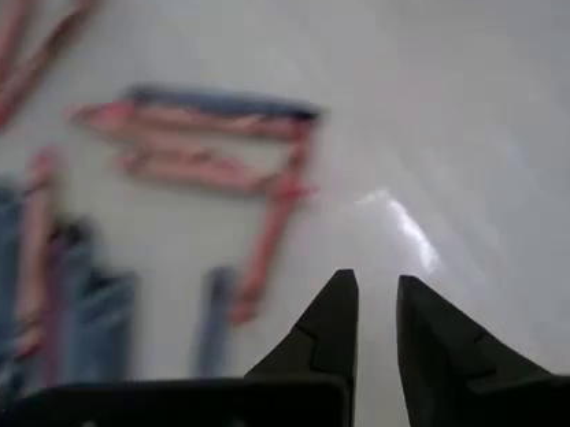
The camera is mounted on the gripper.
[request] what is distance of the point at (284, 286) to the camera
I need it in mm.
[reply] Approximately 210 mm.
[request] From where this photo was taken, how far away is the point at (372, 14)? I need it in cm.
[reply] 24.9 cm, roughly.
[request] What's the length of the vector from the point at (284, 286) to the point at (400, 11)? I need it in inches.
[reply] About 6.6 in apart.
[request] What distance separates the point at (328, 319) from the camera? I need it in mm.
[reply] I'd say 77 mm.
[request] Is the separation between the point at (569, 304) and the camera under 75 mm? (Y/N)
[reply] N.
